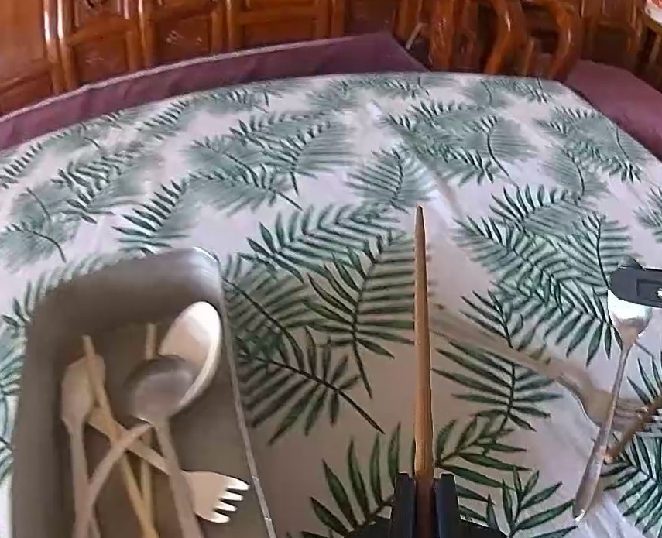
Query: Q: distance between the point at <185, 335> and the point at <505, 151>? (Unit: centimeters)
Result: ~38.3 centimeters
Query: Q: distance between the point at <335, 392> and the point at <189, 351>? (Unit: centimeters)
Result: ~8.8 centimeters
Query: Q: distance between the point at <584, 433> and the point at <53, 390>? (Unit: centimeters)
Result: ~31.6 centimeters
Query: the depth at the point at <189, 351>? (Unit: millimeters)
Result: ~265 millimeters
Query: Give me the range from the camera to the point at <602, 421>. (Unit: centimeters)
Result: ~24.0 centimeters
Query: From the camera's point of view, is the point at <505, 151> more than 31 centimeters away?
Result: yep
